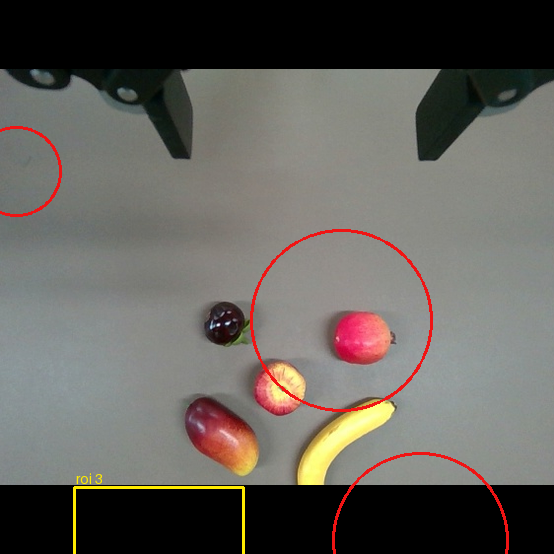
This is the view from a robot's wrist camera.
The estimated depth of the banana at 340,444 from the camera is 527 mm.
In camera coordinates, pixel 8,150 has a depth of 600 mm.
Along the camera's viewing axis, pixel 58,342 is 559 mm out.
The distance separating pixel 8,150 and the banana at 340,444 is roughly 671 mm.
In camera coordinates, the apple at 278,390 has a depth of 500 mm.
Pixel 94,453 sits 538 mm from the camera.
